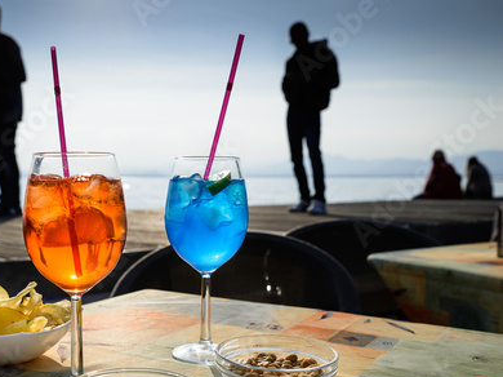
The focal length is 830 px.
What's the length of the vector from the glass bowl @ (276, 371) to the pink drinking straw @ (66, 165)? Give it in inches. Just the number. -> 10.2
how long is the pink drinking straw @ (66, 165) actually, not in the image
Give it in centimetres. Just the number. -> 20.2
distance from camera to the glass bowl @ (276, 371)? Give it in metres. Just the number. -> 0.629
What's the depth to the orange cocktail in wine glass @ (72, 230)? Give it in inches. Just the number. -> 28.8
